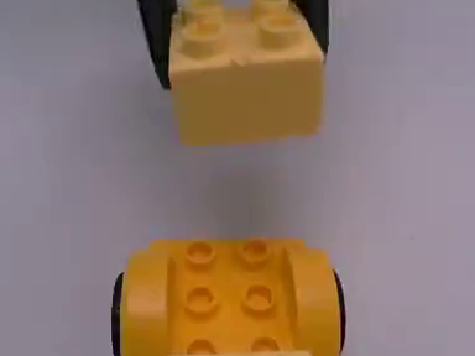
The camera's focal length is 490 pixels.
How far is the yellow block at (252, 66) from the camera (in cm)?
9.8
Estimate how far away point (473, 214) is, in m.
0.190
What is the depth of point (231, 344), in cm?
12.3
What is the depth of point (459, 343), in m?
0.151
